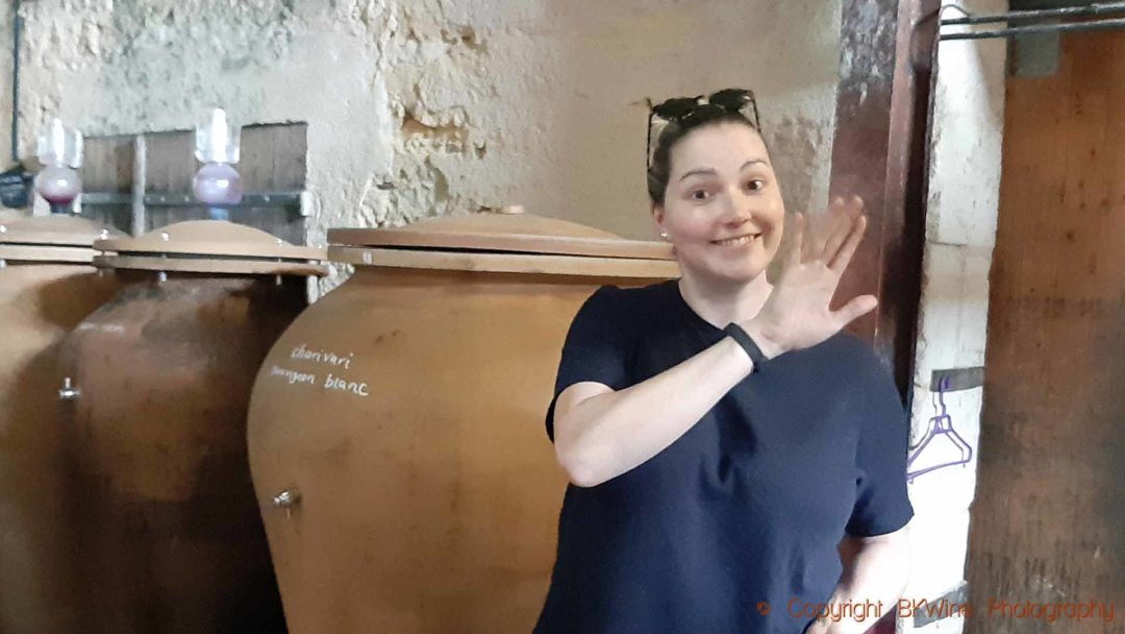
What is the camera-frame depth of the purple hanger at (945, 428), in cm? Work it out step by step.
Opposite edges: (941, 376), (941, 468)
Real span across the view ≈ 15.3 cm
Span in pixels = 468 - 376 = 92 px
Focal length ≈ 890 px
Distance from the camera = focal length * real span / span in pixels = 890 * 15.3 / 92 = 148.0 cm
